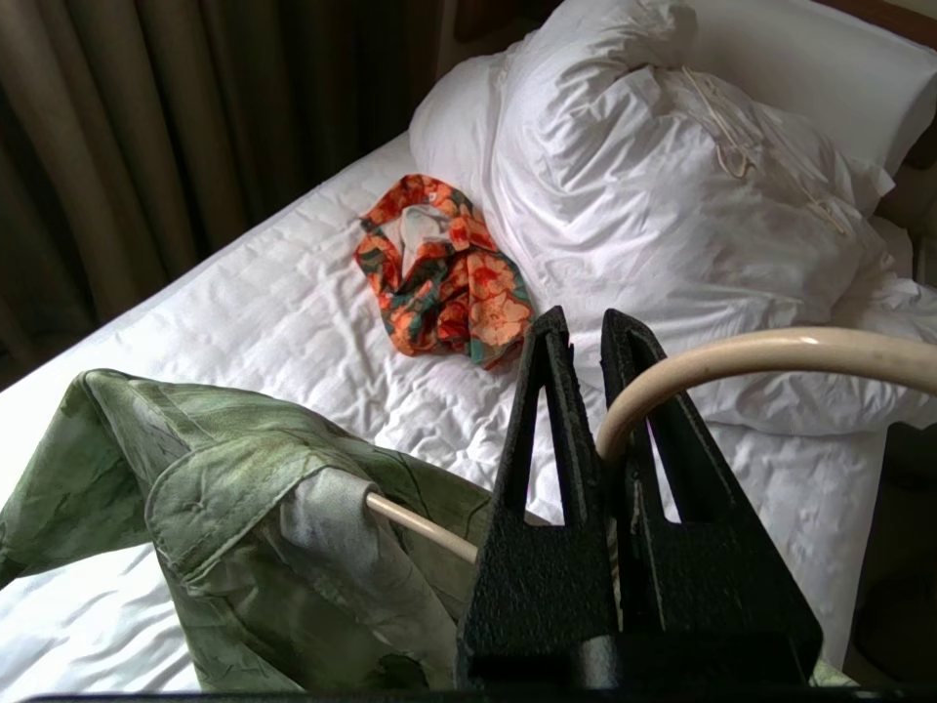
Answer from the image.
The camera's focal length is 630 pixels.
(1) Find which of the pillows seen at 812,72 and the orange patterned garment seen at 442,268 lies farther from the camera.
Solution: pillows
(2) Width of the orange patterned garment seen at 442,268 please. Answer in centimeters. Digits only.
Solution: 23.0
